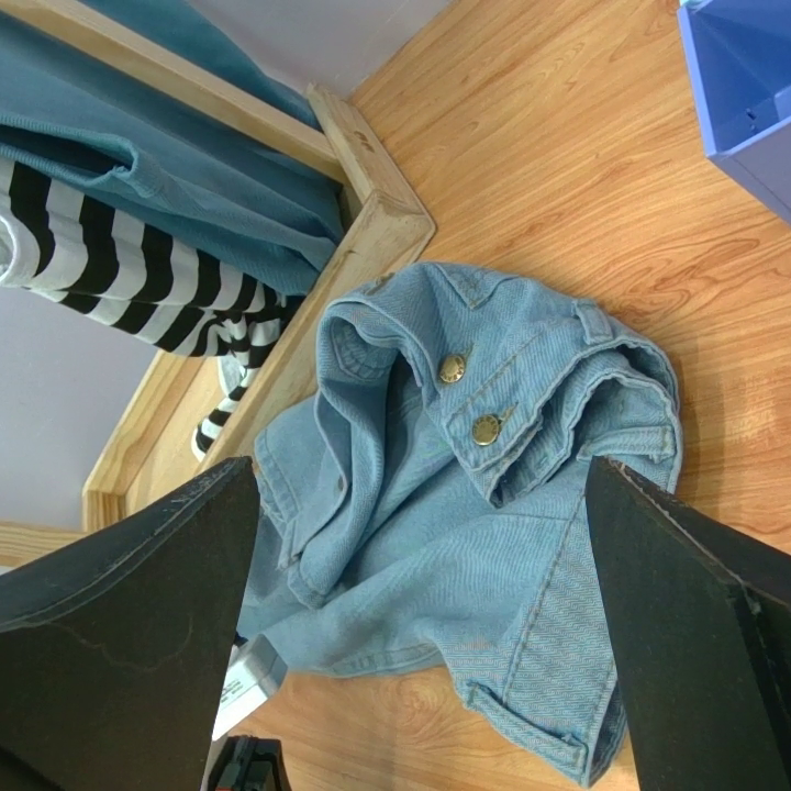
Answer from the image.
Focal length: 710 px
[request] By how much should the gripper move forward to bring its tips level with the denim jacket at (423, 569)? Round it.
[reply] 3 in
